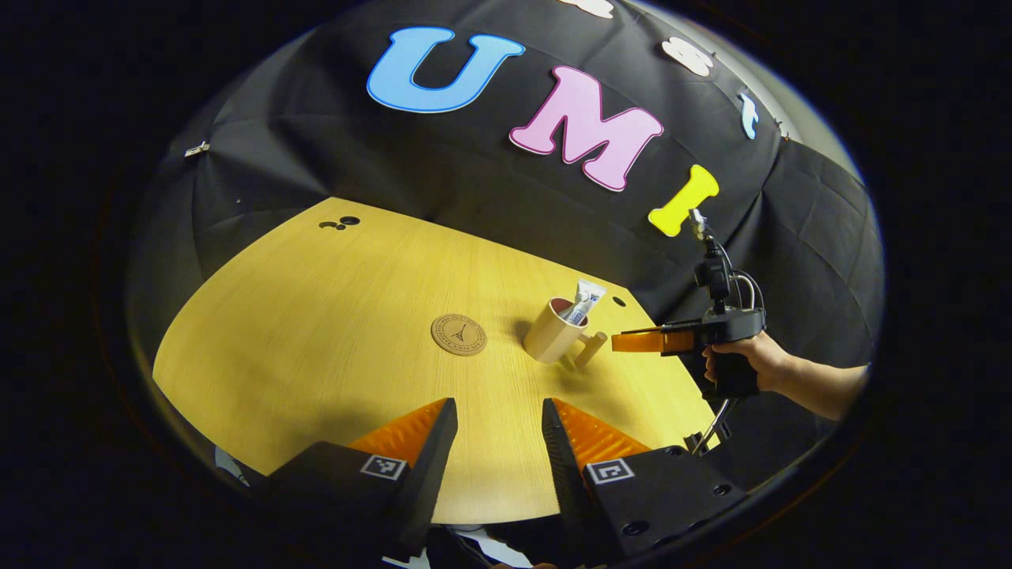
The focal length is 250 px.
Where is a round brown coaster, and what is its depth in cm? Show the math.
Location: (458, 334)
Edges: (433, 322), (483, 347)
Size in pixels = sqrt((483 - 433)^2 + (347 - 322)^2) = 56 px
Real size: about 8.8 cm
Distance = focal length * real size / size in pixels = 250 * 8.8 / 56 = 39.3 cm
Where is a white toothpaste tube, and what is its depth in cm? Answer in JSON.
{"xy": [591, 291], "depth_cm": 35.1}
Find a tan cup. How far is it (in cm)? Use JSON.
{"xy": [553, 334], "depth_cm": 38.4}
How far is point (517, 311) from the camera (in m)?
0.503
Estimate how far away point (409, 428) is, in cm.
10.1
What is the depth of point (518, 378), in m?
0.357
